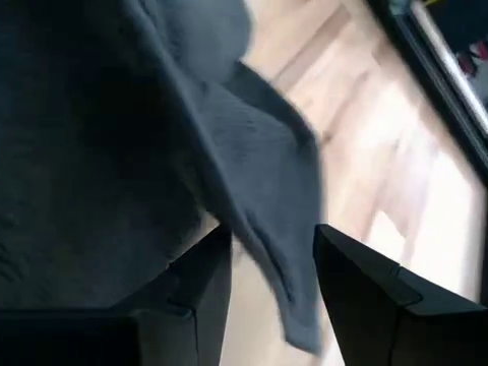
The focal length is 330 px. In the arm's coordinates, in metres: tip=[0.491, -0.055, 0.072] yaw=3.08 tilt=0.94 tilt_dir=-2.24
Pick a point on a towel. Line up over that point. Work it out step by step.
Towel: at (106, 125)
Spot straight below the gripper: (174, 262)
Offset right in the image ~ -0.043 m
Offset up in the image ~ 0.061 m
Image right, in the arm's axes = (cos(yaw), sin(yaw)) = (cos(3.08), sin(3.08)) = (-0.998, 0.062)
Image up, in the arm's axes = (-sin(yaw), cos(yaw)) = (-0.062, -0.998)
Move = offset right * image right + offset up * image up = -0.043 * (-0.998, 0.062) + 0.061 * (-0.062, -0.998) = (0.039, -0.064) m
Goal = tip + move = (0.491, -0.055) + (0.039, -0.064) = (0.530, -0.119) m
Length of the move = sqrt(0.039**2 + (-0.064)**2) = 0.075 m
Lined up to begin with (within 0.02 m)? 0.075 >= 0.02, so no
